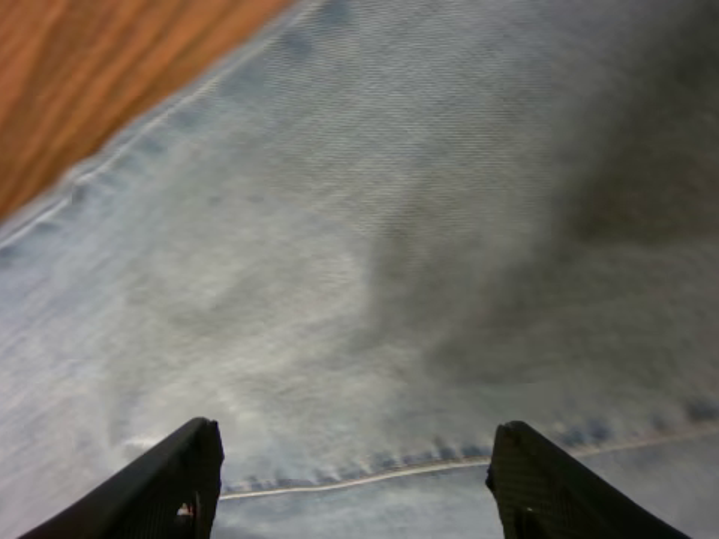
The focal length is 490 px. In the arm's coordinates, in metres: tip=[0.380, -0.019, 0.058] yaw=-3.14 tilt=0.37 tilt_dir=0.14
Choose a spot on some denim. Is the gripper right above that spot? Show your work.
Denim: pixel (465, 222)
Where the gripper would land: (434, 287)
Error right in the image ≈ 0.007 m
Error up in the image ≈ 0.023 m
Image right, in the arm's axes = (cos(yaw), sin(yaw)) = (cos(-3.14), sin(-3.14)) = (-1.000, -0.002)
Image up, in the arm's axes = (-sin(yaw), cos(yaw)) = (0.002, -1.000)
Move = error right * image right + error up * image up = 0.007 * (-1.000, -0.002) + 0.023 * (0.002, -1.000) = (-0.007, -0.023) m
Target = tip + move = (0.380, -0.019) + (-0.007, -0.023) = (0.373, -0.042) m
Length of the move = sqrt((-0.007)^2 + (-0.023)^2) = 0.024 m
Lined up (within 0.02 m)? 0.024 >= 0.02, so no
